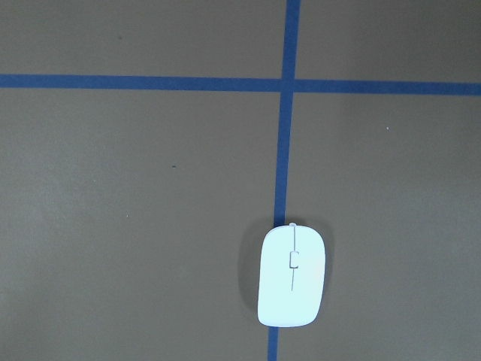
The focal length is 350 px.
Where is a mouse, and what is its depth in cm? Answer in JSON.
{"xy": [293, 253], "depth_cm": 30.1}
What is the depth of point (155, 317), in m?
0.35
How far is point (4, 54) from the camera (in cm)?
25.8
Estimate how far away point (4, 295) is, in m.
0.34
